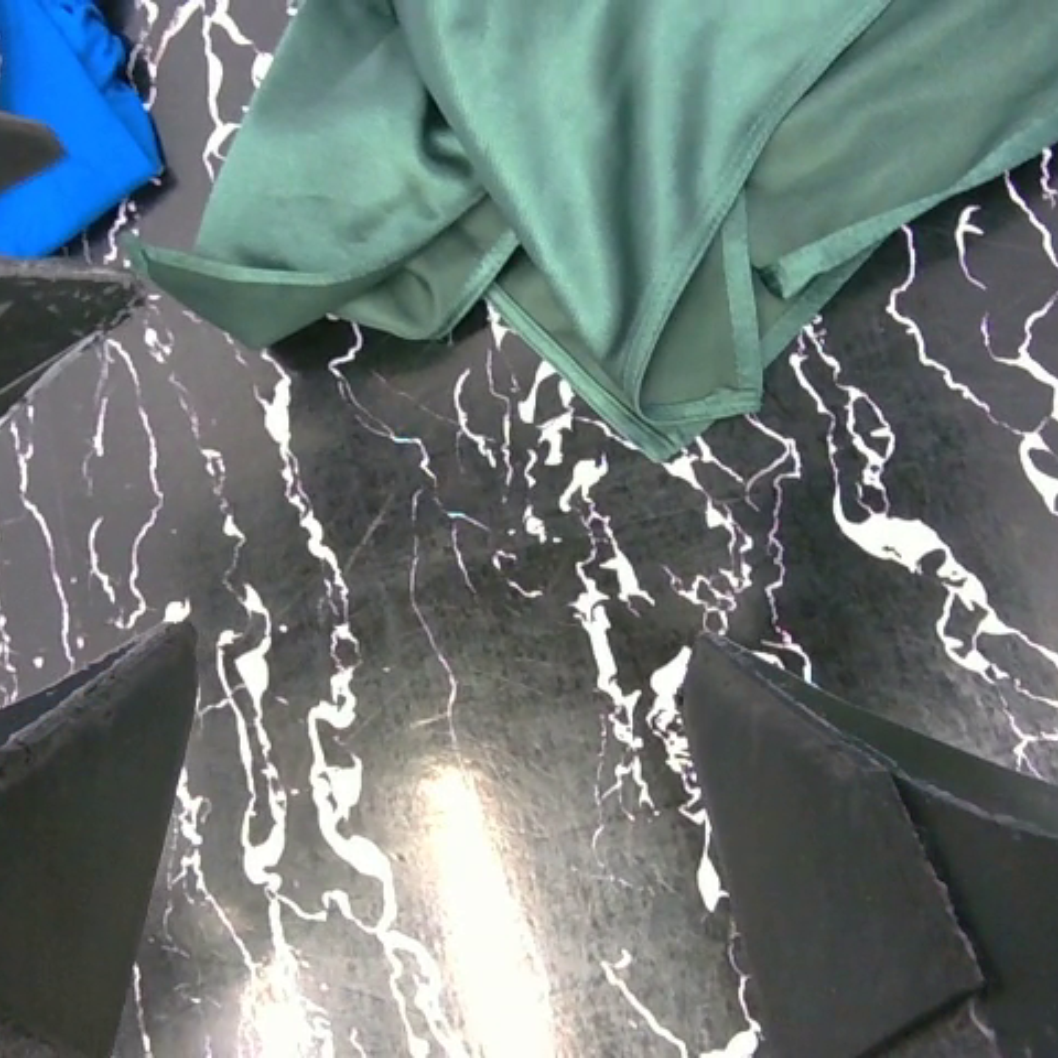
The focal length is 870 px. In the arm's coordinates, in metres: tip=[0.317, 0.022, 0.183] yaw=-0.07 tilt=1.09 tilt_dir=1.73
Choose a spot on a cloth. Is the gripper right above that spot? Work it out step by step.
Cloth: pixel (657, 177)
Spot straight below the gripper: (627, 667)
Error right in the picture ≈ 0.025 m
Error up in the picture ≈ 0.160 m
Picture right, in the arm's axes = (cos(yaw), sin(yaw)) = (cos(-0.07), sin(-0.07)) = (0.998, -0.070)
Picture up, in the arm's axes = (-sin(yaw), cos(yaw)) = (0.070, 0.998)
Move = error right · picture right + error up · picture up = 0.025 · (0.998, -0.070) + 0.160 · (0.070, 0.998) = (0.036, 0.158) m
Goal = tip + move = (0.317, 0.022) + (0.036, 0.158) = (0.353, 0.180) m
Length of the move = √(0.036² + 0.158²) = 0.162 m
Lined up (within 0.02 m)? 0.162 ≥ 0.02, so no
